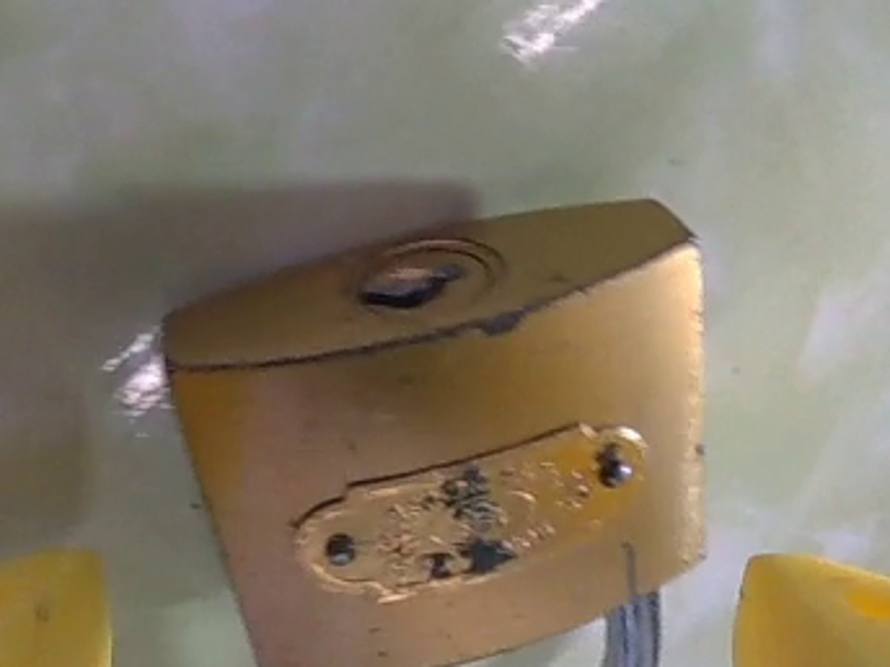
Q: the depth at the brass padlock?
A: 0.084 m
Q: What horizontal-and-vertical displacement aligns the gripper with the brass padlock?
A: right: 0.002 m / up: 0.016 m
